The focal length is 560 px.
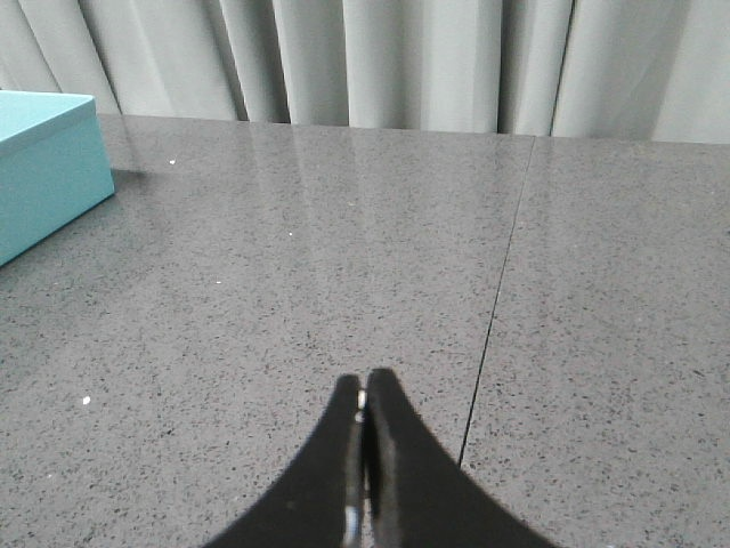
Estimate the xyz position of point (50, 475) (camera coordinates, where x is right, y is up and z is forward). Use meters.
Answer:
(-0.171, -0.118, 0.312)

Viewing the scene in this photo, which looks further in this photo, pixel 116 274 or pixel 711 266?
pixel 116 274

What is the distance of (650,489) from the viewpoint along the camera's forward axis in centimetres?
27.8

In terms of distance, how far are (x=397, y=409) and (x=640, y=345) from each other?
31.7 cm

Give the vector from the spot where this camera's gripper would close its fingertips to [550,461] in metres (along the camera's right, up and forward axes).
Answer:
(0.096, -0.073, 0.179)

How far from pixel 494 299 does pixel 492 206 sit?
5.51 inches

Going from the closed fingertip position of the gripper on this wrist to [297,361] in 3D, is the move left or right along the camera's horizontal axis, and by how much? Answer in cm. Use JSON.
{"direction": "left", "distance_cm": 4.6}

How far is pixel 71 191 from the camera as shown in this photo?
0.549 meters

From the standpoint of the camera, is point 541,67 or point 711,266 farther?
point 541,67

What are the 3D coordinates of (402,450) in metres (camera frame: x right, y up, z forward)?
(0.006, -0.028, 0.082)

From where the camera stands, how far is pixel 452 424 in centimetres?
32.0

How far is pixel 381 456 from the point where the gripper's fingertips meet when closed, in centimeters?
3.5

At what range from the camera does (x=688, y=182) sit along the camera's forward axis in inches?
20.89

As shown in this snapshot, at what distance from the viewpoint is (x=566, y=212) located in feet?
1.649

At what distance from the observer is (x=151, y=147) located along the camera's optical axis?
71.0 centimetres

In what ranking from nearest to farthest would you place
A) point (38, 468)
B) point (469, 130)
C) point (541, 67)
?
point (38, 468), point (541, 67), point (469, 130)

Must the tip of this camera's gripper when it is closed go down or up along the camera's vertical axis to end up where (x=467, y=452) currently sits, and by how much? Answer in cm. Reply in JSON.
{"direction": "down", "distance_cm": 7.1}

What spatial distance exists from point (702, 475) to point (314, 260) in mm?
301

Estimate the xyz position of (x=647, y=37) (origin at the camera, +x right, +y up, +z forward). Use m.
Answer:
(0.295, 0.231, 0.585)

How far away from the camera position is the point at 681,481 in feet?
0.920

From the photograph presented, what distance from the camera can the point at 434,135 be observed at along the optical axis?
0.677 metres

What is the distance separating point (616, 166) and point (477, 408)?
357mm

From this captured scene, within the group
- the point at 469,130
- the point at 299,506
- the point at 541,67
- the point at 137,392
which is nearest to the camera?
the point at 299,506

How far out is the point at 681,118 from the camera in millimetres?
622

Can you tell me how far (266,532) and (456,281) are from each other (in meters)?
0.378

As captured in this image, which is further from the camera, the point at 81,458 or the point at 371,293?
the point at 371,293

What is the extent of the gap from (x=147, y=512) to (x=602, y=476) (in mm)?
232
